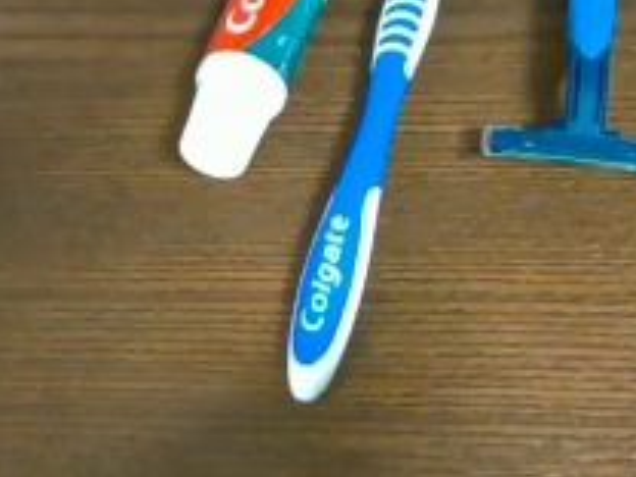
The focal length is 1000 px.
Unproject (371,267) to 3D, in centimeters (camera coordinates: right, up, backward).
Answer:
(1.2, -0.6, -22.1)

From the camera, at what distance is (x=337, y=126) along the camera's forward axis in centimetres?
24.1

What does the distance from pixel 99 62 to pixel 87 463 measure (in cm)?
10.7

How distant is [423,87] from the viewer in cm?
24.4

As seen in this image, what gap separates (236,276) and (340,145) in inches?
1.63

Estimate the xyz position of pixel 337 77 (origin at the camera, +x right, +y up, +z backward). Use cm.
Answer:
(0.5, 4.1, -24.8)

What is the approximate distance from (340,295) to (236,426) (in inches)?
1.35

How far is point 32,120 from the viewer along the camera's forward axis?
0.825 ft

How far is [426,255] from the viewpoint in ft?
0.726

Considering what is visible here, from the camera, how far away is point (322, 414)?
8.10 inches

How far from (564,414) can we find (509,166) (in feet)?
0.196

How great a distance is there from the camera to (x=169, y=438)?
0.206 metres

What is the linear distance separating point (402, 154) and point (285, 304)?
0.046m

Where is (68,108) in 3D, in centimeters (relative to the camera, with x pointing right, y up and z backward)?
(-6.4, 3.4, -25.3)

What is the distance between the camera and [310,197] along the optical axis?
9.13 inches

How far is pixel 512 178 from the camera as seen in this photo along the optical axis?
9.00 inches

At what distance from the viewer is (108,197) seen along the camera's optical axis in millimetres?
238
